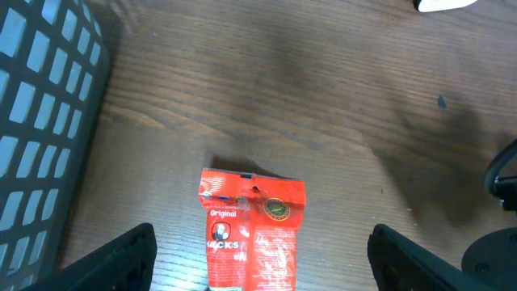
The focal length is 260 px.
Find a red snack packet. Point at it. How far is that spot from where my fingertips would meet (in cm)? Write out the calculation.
Where the fingertips would meet: at (257, 238), depth ≈ 9.5 cm
Red snack packet: at (254, 203), depth ≈ 25.6 cm
Ahead = object depth - fingertip depth = 25.6 - 9.5 = 16.1 cm
Right of the fingertips ≈ -0.5 cm
Down from the fingertips ≈ 2.2 cm
Distance = √(ahead² + right² + down²) = √(16.1² + (-0.5)² + 2.2²) = 16.3 cm
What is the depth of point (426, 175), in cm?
30.8
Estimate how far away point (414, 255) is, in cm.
7.0
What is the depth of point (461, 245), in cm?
29.8
